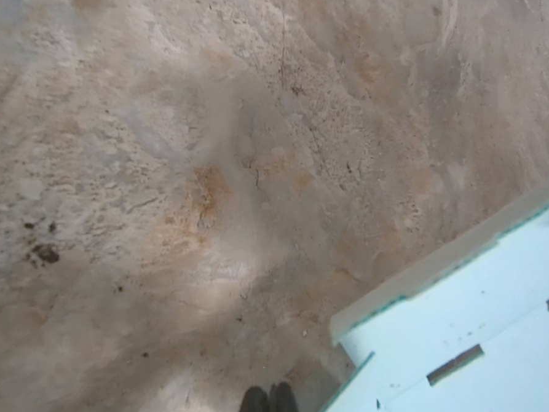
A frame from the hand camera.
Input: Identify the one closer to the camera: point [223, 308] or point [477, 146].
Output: That's point [223, 308].
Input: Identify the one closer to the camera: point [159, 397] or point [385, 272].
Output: That's point [159, 397].
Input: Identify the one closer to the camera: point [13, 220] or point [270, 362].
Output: That's point [13, 220].
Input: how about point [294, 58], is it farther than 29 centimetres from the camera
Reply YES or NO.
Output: NO.
